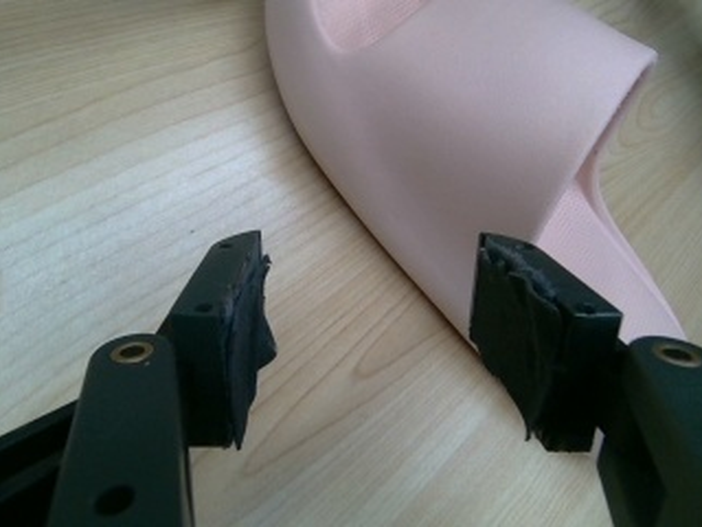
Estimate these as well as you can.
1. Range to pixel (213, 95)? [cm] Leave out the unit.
17.4
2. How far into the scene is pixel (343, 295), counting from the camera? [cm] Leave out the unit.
17.7
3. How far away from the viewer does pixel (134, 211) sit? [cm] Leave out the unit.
14.9
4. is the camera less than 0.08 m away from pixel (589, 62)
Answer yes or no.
no
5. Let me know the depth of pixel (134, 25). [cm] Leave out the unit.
16.7
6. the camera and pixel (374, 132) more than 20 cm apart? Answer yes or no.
no
